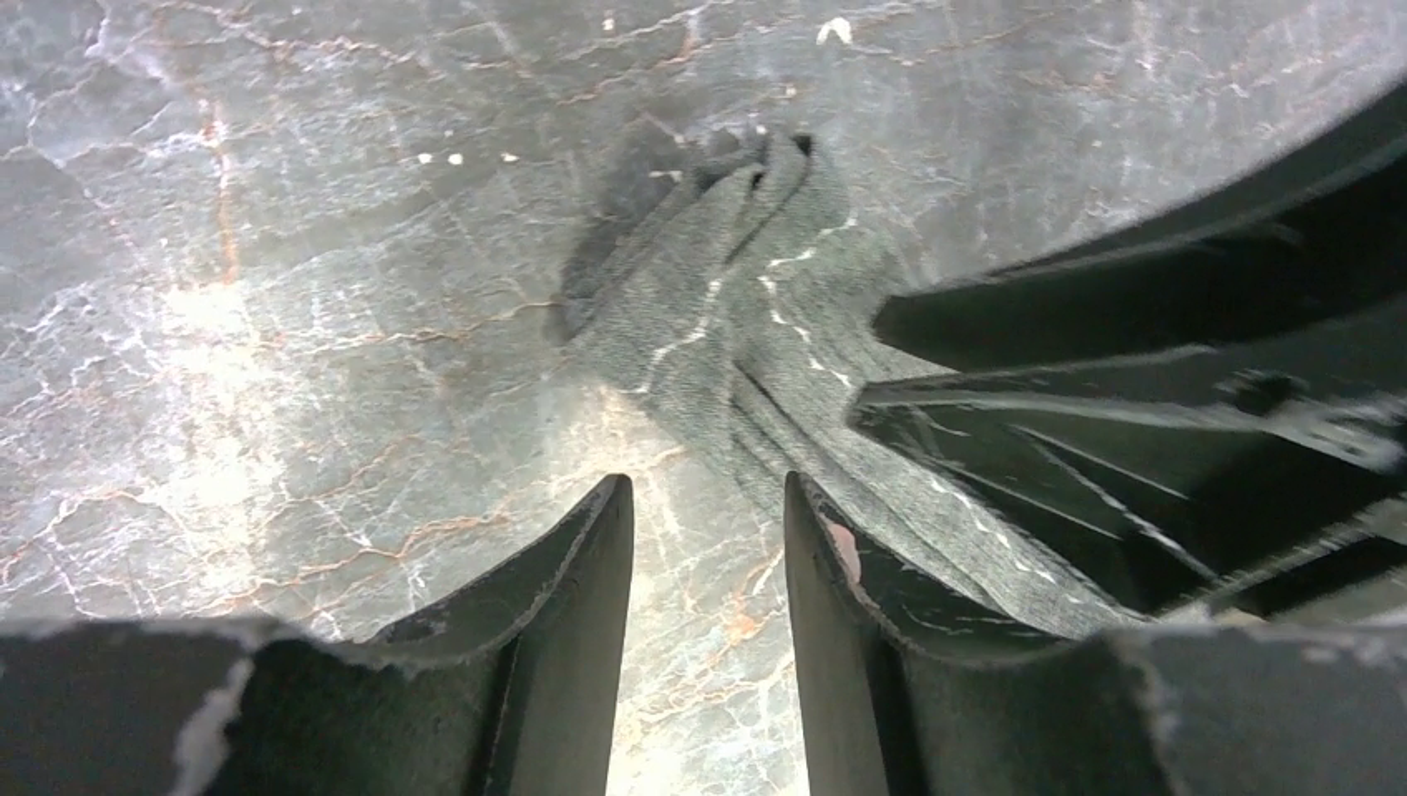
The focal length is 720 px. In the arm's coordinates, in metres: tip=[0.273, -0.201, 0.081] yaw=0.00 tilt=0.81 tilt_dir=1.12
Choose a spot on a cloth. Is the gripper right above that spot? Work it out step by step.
Cloth: at (720, 314)
Where the gripper would land: (606, 424)
Gap right in the image ≈ 0.035 m
Gap up in the image ≈ 0.032 m
Image right, in the arm's axes = (cos(yaw), sin(yaw)) = (cos(0.00), sin(0.00)) = (1.000, 0.000)
Image up, in the arm's axes = (-sin(yaw), cos(yaw)) = (0.000, 1.000)
Move = gap right × image right + gap up × image up = 0.035 × (1.000, 0.000) + 0.032 × (0.000, 1.000) = (0.035, 0.032) m
New position = tip + move = (0.273, -0.201) + (0.035, 0.032) = (0.308, -0.169) m
Length of the move = √(0.035² + 0.032²) = 0.047 m
Lined up (within 0.02 m)? 0.047 ≥ 0.02, so no
